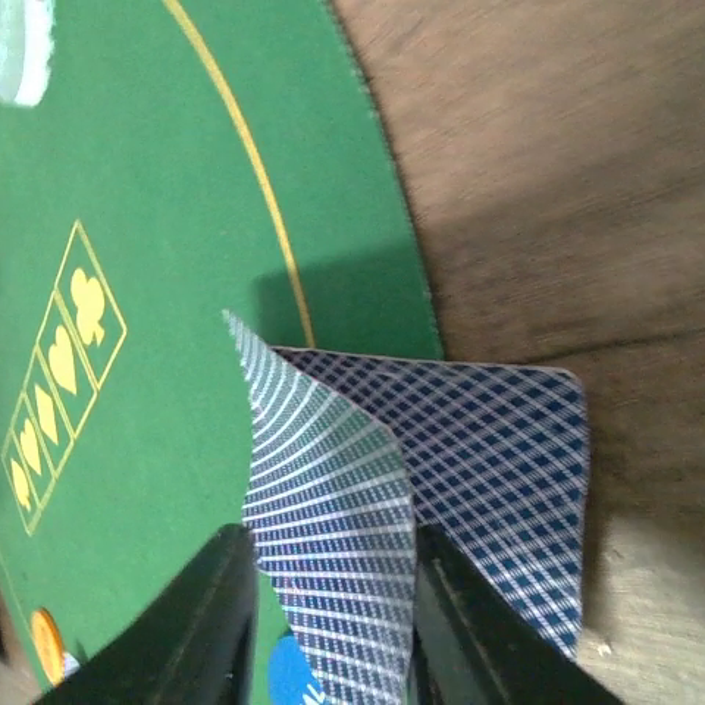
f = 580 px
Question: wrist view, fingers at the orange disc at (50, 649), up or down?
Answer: down

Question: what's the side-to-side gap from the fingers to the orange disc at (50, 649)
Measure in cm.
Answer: 17.1 to the left

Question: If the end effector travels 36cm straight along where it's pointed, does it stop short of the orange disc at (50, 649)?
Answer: No

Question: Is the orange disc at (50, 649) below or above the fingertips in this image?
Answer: Below

